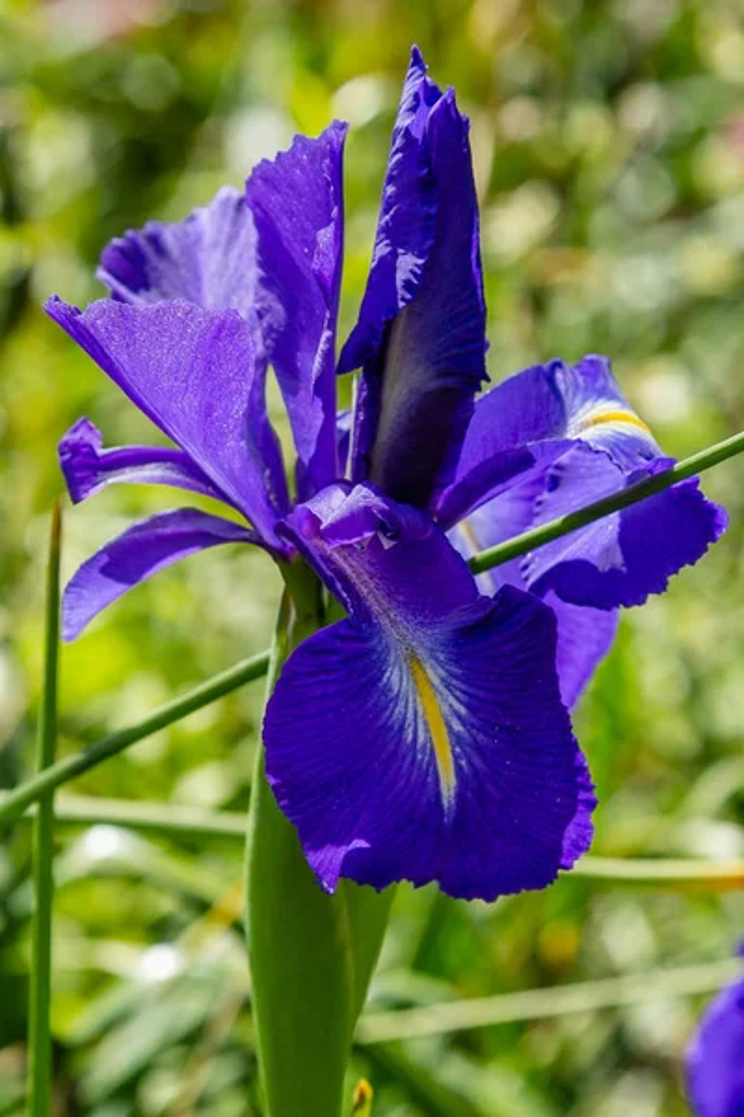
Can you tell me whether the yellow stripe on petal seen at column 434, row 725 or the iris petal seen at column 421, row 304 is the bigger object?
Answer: That's the iris petal.
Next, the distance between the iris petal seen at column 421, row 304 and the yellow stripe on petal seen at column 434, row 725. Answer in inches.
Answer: I get 2.5 inches.
